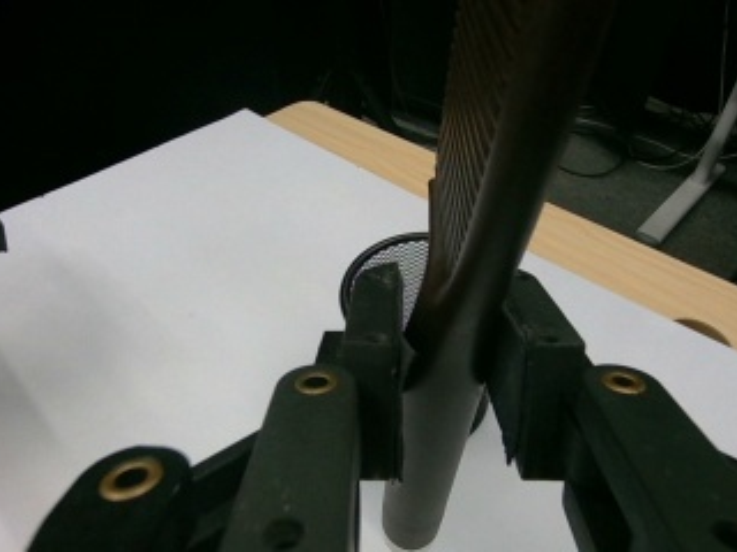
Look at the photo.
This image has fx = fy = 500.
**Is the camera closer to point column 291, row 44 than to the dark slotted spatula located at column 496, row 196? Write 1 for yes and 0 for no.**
0

